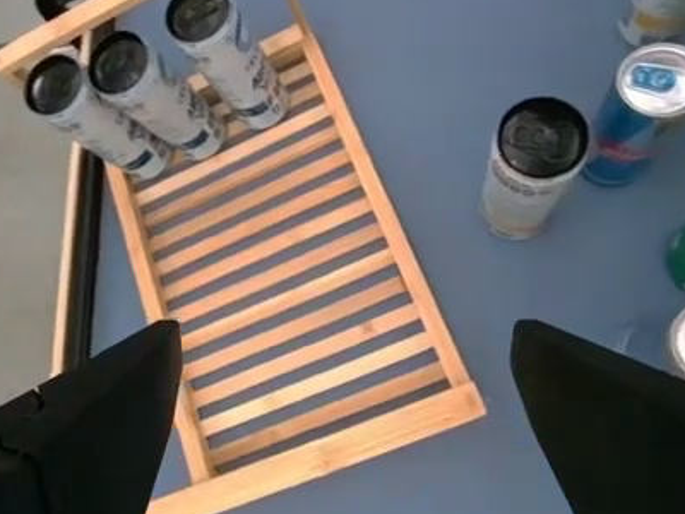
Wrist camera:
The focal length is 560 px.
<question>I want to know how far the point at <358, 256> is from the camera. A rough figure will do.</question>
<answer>52 centimetres</answer>
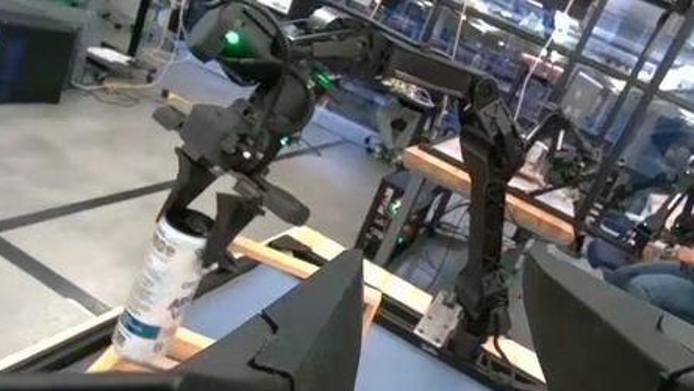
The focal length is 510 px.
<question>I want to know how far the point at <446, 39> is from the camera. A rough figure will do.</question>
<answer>369 centimetres</answer>
